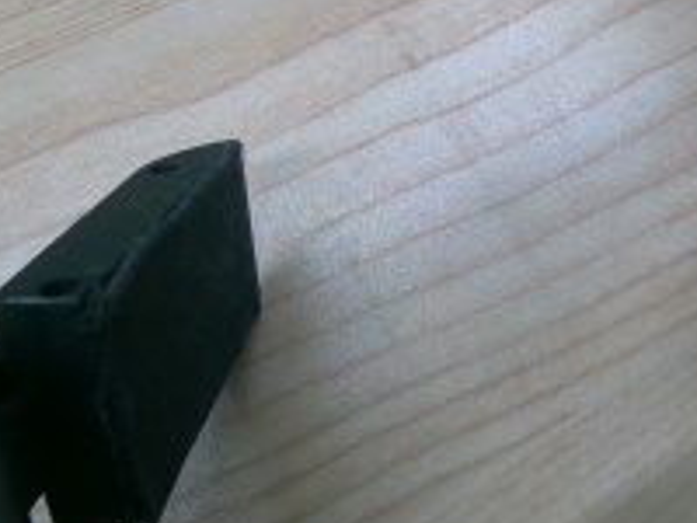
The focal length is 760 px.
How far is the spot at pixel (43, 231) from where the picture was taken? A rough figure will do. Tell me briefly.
Roughly 11 centimeters from the viewpoint.
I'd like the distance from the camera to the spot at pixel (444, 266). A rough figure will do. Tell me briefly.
Estimated at 10 centimeters.
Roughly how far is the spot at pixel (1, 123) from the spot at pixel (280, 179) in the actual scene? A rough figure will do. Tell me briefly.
Approximately 4 centimeters.
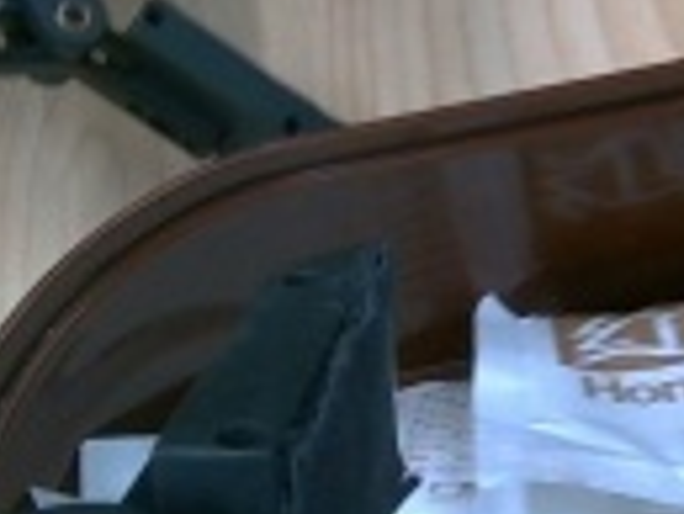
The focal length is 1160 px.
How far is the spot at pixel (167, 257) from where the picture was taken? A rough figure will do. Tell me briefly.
Roughly 14 centimeters from the viewpoint.
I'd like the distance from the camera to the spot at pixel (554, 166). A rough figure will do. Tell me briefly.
Estimated at 14 centimeters.
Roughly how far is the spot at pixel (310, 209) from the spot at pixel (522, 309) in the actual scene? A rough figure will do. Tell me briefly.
Approximately 4 centimeters.
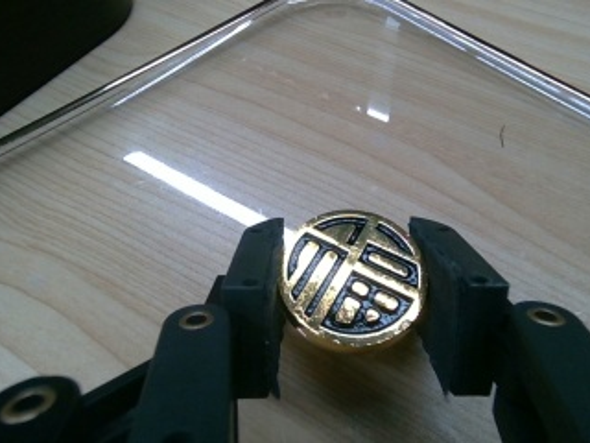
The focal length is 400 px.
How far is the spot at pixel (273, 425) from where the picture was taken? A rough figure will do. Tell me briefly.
Roughly 10 centimeters from the viewpoint.
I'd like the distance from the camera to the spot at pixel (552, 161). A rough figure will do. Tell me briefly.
Estimated at 14 centimeters.
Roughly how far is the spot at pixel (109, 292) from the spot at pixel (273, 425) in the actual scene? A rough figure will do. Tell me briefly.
Approximately 6 centimeters.
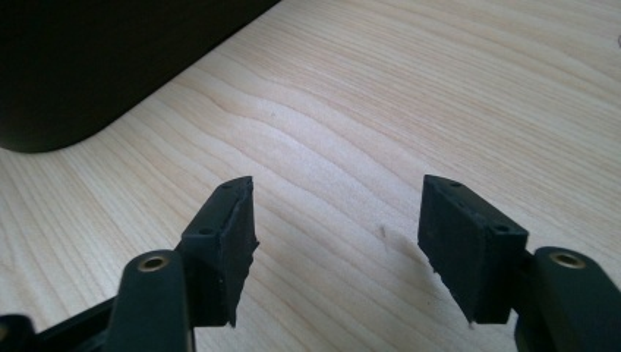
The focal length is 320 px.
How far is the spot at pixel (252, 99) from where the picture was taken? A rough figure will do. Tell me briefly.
Roughly 16 centimeters from the viewpoint.
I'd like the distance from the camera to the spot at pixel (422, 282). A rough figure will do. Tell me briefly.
Estimated at 11 centimeters.
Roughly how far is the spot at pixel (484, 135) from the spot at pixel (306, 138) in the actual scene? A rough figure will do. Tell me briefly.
Approximately 8 centimeters.
